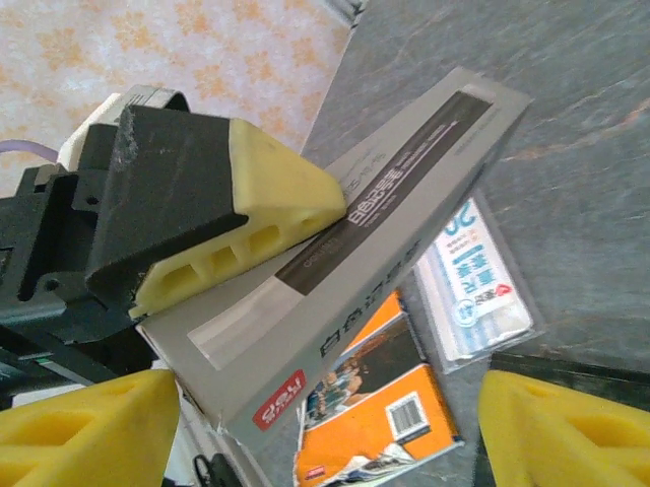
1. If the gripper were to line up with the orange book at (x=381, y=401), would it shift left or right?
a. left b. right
b
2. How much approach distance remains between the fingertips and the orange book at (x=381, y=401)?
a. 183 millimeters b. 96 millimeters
a
